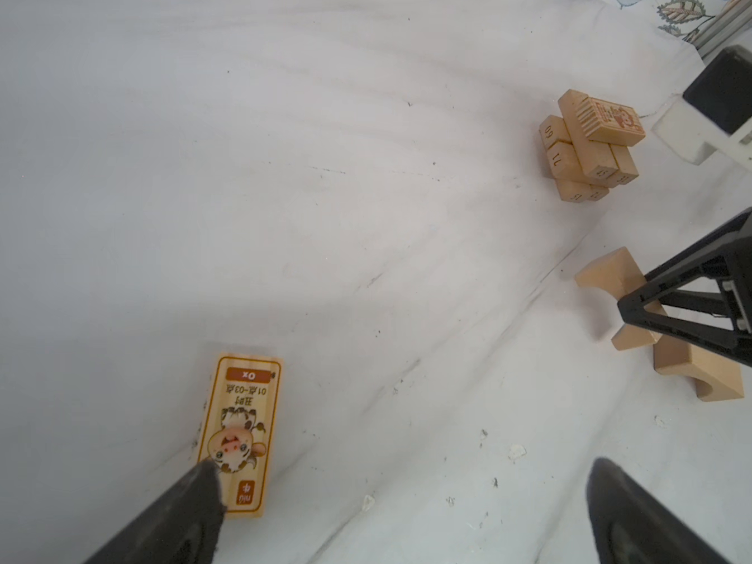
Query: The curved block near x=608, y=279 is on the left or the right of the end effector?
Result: Right.
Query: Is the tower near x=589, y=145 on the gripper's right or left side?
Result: Right.
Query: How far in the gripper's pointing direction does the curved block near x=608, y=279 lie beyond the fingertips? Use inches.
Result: Approximately 6.5 in.
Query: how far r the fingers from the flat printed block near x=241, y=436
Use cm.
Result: Approximately 9.4 cm.
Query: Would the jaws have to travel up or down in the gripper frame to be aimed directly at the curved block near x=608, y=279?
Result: Down.
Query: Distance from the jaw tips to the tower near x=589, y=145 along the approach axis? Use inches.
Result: Approximately 10.0 in.
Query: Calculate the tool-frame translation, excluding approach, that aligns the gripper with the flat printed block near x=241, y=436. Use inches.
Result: Left: 2.7 in; down: 1.7 in.
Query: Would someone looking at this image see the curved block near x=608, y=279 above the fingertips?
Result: Yes.
